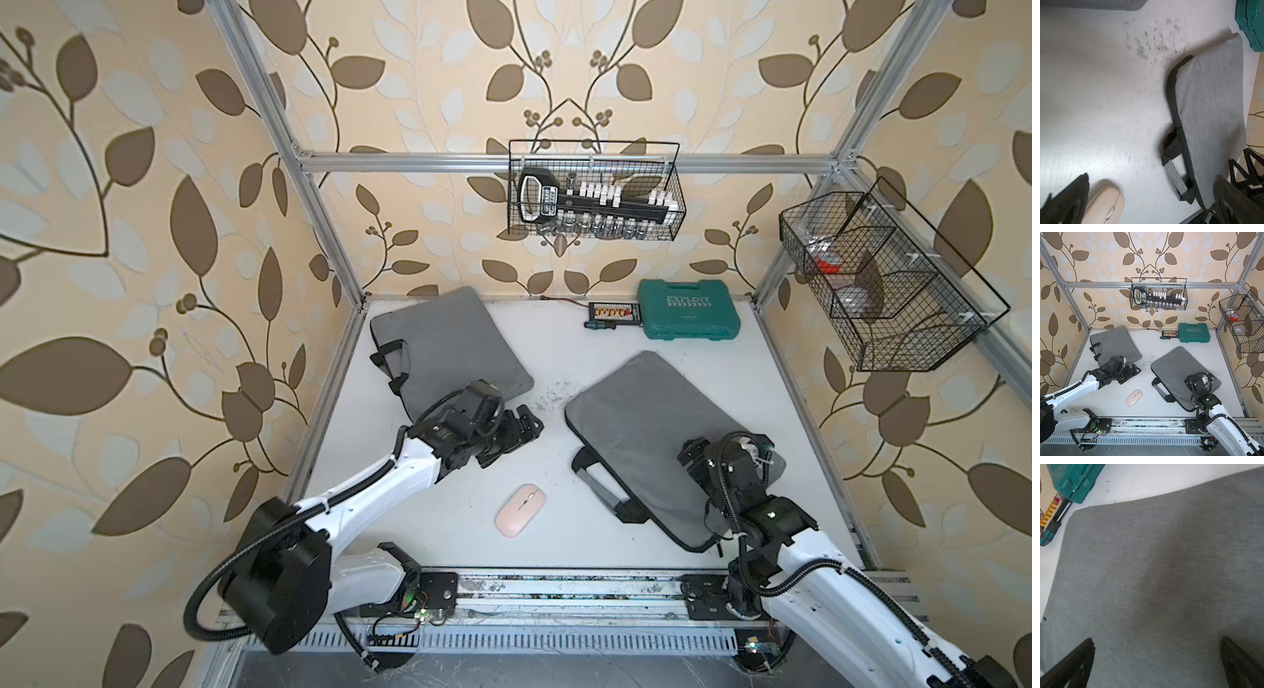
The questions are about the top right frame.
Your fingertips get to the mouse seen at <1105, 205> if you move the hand 6.1 cm left, 9.6 cm down and 3.6 cm forward.
